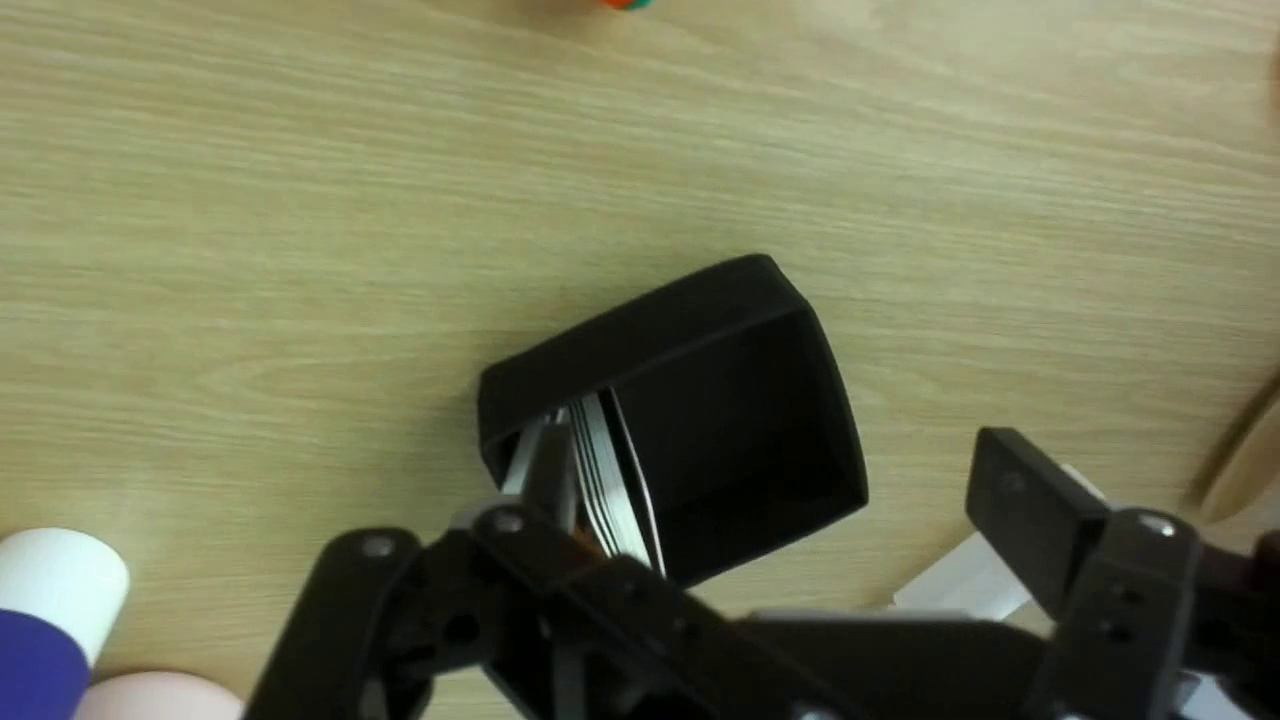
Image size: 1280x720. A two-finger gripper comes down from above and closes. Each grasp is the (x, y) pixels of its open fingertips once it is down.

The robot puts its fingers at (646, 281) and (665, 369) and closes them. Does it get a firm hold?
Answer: Yes

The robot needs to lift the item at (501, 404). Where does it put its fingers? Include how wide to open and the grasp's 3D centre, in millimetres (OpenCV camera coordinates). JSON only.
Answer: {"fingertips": [[567, 509], [663, 456]], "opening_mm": 55, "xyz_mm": [-12, 58, 360]}

